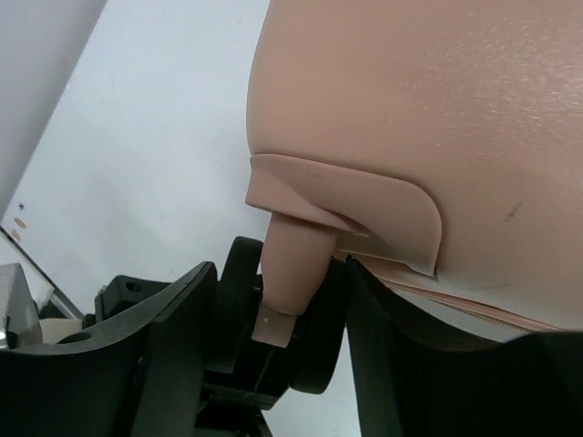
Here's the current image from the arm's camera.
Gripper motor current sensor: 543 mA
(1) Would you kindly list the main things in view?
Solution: A tan leather-like item with a strap, a black gripper, and a pale surface.
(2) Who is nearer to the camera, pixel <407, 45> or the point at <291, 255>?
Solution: pixel <407, 45>
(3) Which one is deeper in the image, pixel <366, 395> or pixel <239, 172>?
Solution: pixel <239, 172>
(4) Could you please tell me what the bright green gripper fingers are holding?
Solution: The fingers are black, and they hold a tan strap or tab.
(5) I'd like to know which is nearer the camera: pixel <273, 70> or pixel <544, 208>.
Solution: pixel <544, 208>
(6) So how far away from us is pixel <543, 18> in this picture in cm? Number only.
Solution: 8.3
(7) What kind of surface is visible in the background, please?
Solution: A plain white, smooth surface.
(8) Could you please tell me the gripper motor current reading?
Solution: 543 mA
